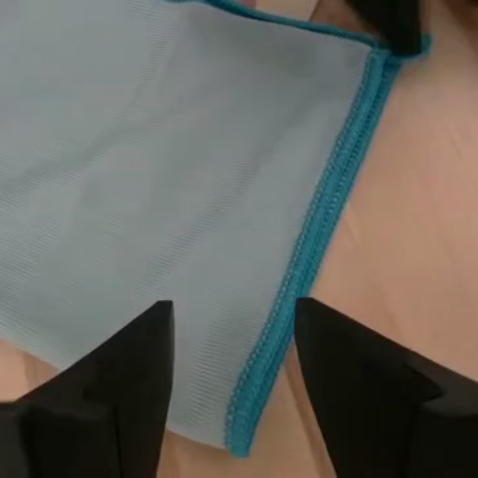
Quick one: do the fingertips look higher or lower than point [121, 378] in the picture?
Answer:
The fingertips are higher in the picture.
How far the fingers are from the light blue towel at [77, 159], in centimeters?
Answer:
It measures 10.6 cm.
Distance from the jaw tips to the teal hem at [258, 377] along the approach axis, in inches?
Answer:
About 1.1 in, forward only.
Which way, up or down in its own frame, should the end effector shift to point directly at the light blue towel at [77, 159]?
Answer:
Shift up.
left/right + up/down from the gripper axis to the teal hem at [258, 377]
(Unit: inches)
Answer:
Move the gripper 0.5 in to the right and 1.5 in down.
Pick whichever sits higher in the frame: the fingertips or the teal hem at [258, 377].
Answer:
In the frame, the fingertips appear higher than the teal hem at [258, 377].
